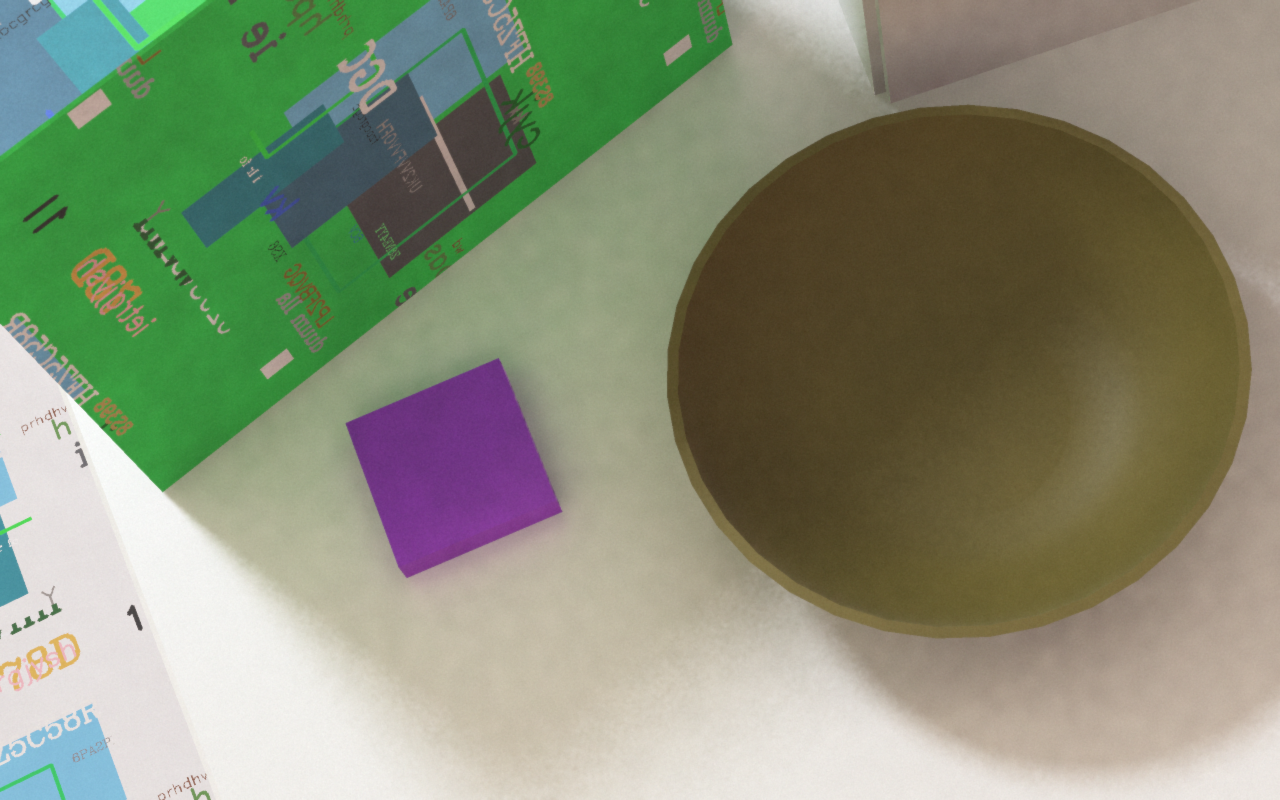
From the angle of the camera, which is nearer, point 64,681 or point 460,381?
point 460,381

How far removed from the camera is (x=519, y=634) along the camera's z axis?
668 millimetres

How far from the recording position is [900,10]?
0.669 meters

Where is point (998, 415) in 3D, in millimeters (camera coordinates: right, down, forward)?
(98, 4, 666)

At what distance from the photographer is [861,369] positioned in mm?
678

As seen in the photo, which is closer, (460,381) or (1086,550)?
(1086,550)

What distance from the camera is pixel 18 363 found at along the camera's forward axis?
1.659 metres

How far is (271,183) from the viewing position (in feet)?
2.047

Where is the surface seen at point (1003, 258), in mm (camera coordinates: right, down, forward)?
(102, -40, 679)

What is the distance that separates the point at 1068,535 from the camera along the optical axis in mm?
646

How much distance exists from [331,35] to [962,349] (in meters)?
0.199

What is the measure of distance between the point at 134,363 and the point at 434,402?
8.9cm

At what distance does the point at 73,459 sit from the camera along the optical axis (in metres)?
1.624

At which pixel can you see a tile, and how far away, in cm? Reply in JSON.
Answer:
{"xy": [452, 468], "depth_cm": 68.0}

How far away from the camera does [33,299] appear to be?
0.594 meters

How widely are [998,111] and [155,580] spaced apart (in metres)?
0.270

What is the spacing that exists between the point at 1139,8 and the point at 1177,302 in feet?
0.340
